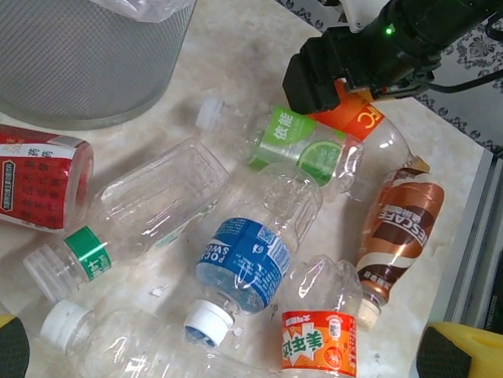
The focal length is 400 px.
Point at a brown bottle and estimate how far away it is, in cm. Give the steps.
Pixel: (401, 220)
Edges: (362, 232), (415, 260)
Size in pixels = sqrt((415 - 362)^2 + (260 - 232)^2) = 60 px
Real size ≈ 5.1 cm
Distance from the camera = focal length * real size / size in pixels = 400 * 5.1 / 60 = 34.0 cm
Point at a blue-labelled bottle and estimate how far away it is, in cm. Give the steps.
Pixel: (244, 261)
Edges: (213, 235), (283, 273)
Size in pixels = sqrt((283 - 213)^2 + (273 - 235)^2) = 80 px
Real size ≈ 5.9 cm
Distance from the camera = focal length * real size / size in pixels = 400 * 5.9 / 80 = 29.5 cm
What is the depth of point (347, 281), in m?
0.301
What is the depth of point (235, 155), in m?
0.407
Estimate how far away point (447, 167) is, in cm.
49.2
